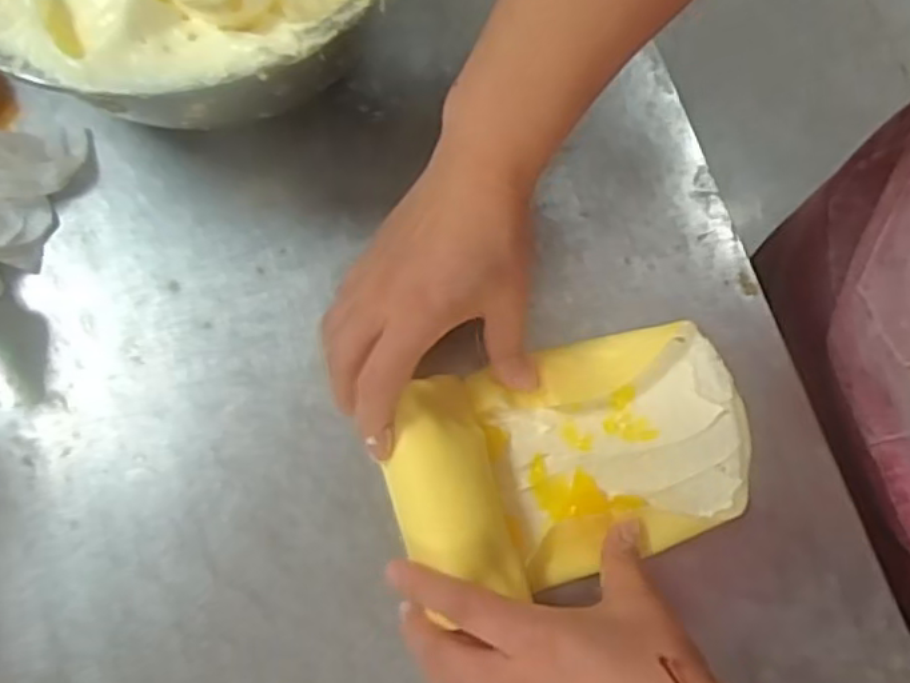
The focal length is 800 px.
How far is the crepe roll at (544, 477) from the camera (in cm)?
39.3
